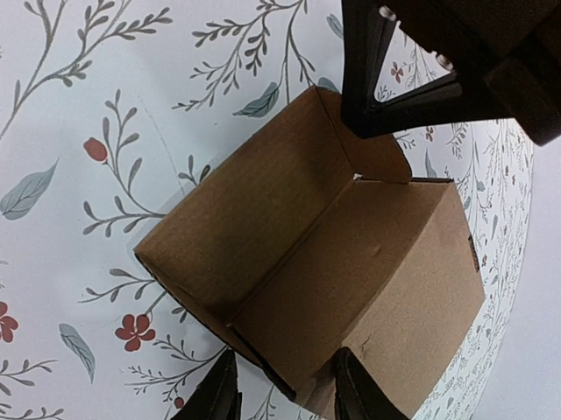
Give the depth of the spot at (417, 374) relative to the camera. (in inches)
I'd say 4.8 in.
Give the depth of the spot at (217, 27) relative to the camera. (in inches)
I'd say 4.6 in.
Give the depth of the spot at (349, 176) relative to the camera. (in inches)
I'd say 6.1 in.
Give the depth of the spot at (143, 281) relative to the camera. (in inches)
I'd say 4.5 in.
Give the depth of the spot at (322, 339) relative to the camera. (in inches)
I'd say 3.8 in.
